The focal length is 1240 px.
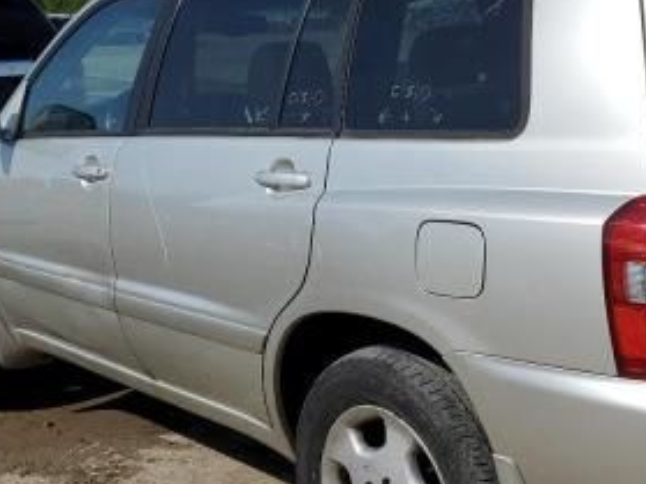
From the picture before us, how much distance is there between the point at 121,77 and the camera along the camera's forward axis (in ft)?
14.0

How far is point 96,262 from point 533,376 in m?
2.00

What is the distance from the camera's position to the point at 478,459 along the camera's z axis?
2.80 metres

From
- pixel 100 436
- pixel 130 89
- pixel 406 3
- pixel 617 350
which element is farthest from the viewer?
pixel 100 436

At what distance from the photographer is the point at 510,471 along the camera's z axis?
273cm

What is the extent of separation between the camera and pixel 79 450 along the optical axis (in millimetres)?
4821

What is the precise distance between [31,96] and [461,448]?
258 centimetres

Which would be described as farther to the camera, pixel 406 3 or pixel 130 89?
pixel 130 89

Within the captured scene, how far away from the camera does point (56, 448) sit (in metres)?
4.87

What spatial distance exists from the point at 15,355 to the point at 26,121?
967 millimetres

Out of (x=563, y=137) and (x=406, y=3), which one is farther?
(x=406, y=3)

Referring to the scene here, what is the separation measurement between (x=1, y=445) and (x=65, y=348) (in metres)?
0.61

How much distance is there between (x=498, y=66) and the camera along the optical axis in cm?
284

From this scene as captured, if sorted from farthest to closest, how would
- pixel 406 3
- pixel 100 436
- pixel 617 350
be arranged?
pixel 100 436 → pixel 406 3 → pixel 617 350

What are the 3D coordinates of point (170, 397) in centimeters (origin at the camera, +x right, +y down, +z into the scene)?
(-49, 50, 411)

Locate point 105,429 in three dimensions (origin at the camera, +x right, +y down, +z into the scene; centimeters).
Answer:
(-86, 74, 504)

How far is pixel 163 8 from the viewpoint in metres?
4.09

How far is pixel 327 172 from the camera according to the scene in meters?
3.19

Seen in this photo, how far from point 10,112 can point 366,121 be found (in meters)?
2.11

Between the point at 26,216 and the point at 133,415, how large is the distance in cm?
105

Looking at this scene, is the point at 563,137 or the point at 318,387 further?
the point at 318,387

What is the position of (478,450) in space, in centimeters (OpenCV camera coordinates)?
(35, 47, 280)

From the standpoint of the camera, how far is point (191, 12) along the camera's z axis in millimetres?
3969
